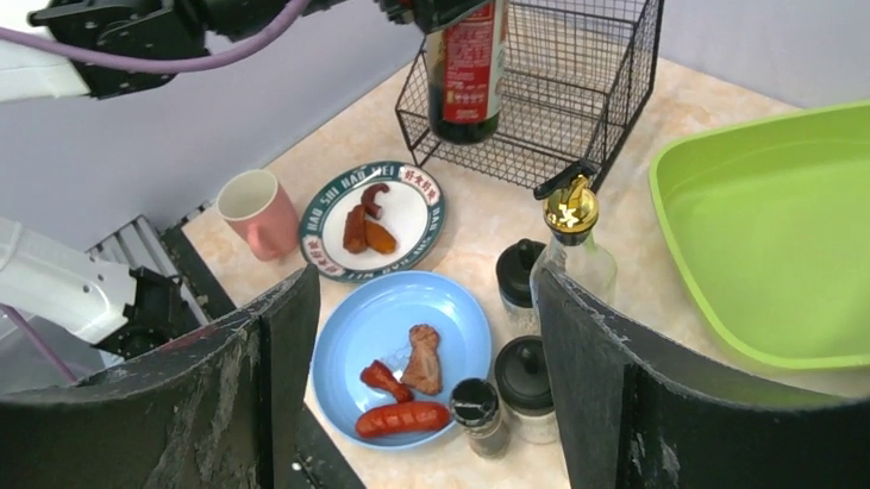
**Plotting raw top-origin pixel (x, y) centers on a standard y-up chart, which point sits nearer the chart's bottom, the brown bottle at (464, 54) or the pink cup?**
the brown bottle

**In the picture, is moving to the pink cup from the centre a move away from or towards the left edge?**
towards

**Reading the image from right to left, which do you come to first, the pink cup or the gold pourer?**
the gold pourer

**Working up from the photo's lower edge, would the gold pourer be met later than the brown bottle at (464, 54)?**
no

